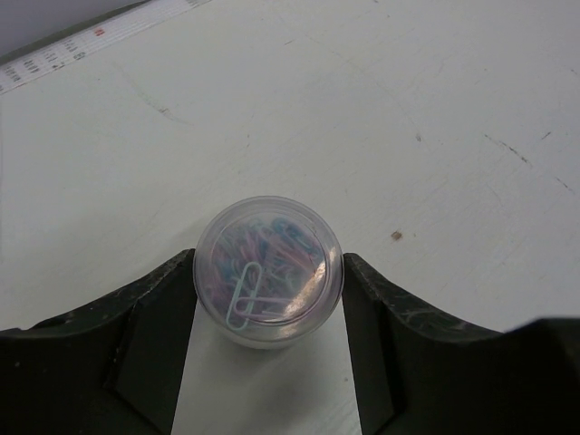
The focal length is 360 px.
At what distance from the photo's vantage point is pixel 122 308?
0.283ft

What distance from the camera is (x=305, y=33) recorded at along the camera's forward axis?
10.20 inches

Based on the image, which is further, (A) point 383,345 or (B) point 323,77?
(B) point 323,77

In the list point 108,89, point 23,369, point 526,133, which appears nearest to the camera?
point 23,369

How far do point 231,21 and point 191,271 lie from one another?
203 millimetres

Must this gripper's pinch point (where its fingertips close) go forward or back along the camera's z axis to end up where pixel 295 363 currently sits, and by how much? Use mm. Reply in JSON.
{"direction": "forward", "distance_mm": 24}

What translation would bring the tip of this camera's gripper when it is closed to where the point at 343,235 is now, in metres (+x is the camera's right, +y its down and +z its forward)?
(0.040, -0.009, 0.052)

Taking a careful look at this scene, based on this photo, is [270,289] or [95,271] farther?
[95,271]

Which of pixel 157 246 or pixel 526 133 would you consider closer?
pixel 157 246

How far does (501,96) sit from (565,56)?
0.079 meters

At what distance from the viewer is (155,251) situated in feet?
0.613

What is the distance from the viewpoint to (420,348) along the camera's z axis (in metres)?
0.063

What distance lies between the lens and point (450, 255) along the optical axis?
203 millimetres

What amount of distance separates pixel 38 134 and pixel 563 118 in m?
0.349

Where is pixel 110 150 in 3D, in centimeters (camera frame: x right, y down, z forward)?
(-10.1, -4.1, 20.7)

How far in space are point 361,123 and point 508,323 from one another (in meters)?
0.145

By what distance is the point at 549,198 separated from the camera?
225 millimetres

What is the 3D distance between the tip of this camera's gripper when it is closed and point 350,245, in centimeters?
6.6

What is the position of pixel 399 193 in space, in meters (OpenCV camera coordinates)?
(0.070, -0.017, 0.215)

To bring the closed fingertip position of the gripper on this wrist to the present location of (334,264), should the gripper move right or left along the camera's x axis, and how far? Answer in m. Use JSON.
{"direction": "right", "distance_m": 0.026}

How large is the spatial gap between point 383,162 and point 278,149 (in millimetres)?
66

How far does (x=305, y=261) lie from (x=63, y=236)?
132 millimetres

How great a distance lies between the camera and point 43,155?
0.202 meters

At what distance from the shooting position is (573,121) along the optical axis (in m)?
0.252

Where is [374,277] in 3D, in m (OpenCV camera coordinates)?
(0.029, 0.018, 0.111)

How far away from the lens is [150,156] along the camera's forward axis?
20.8cm

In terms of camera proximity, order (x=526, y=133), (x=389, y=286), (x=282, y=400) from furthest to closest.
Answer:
(x=526, y=133), (x=282, y=400), (x=389, y=286)
